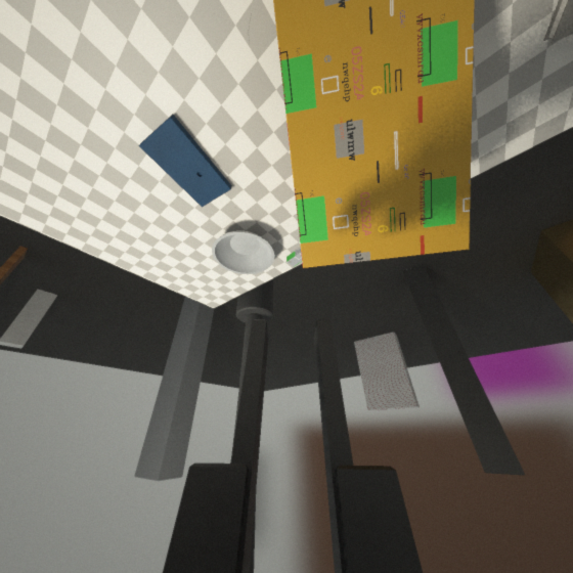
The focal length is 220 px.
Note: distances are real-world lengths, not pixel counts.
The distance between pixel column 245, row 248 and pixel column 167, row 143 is 7 inches.
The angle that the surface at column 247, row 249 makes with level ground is 1 degree.
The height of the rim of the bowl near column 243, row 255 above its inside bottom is 1 inch.
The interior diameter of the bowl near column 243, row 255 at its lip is 3 inches.
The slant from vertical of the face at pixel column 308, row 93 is 45 degrees.
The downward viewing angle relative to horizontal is 34 degrees.
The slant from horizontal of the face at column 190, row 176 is 0 degrees.
